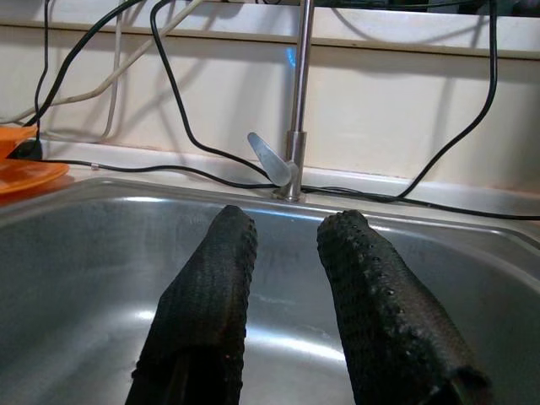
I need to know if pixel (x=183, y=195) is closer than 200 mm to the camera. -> no
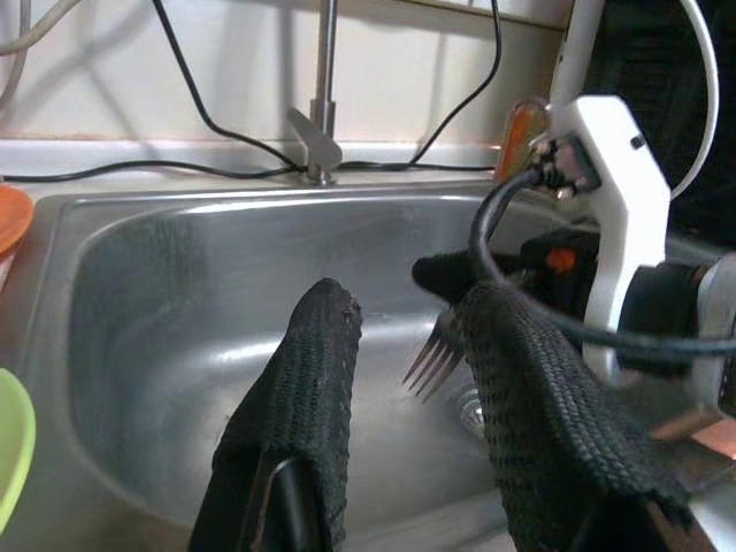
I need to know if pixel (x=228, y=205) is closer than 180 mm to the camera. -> no
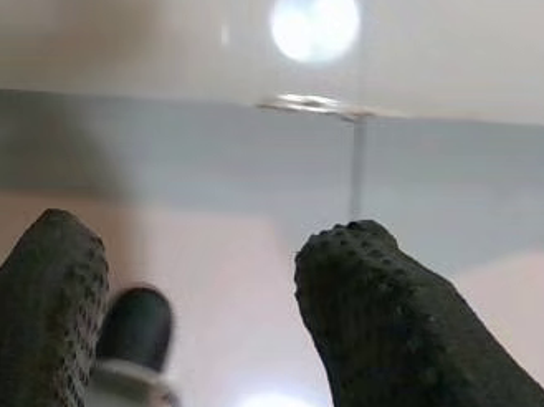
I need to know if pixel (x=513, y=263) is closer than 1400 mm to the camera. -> yes
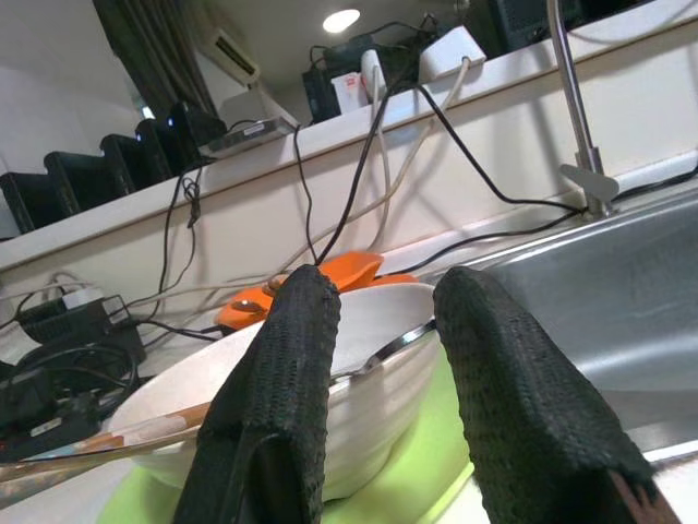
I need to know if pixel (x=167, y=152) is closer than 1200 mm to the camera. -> yes
